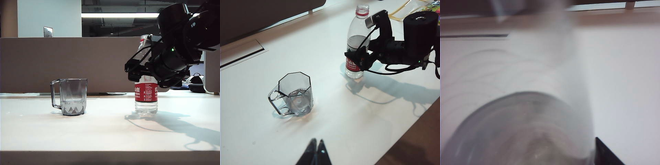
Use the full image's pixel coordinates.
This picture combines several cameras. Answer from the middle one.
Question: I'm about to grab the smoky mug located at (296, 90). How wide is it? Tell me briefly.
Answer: Roughly 10.4 centimetres.

